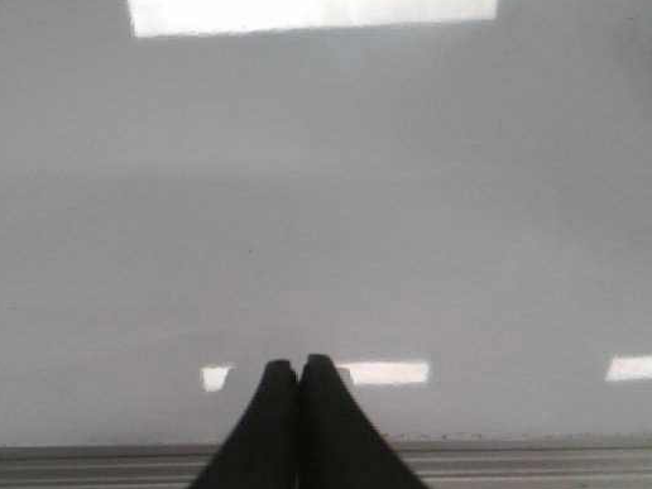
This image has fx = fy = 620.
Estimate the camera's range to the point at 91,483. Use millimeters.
Approximately 151 mm

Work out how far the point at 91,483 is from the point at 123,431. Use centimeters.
Approximately 1.5 cm

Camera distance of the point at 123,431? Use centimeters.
Approximately 16.3 cm

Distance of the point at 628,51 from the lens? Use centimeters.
Approximately 22.0 cm

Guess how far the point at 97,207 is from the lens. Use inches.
Approximately 7.5 in

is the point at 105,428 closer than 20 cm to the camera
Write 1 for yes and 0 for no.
1

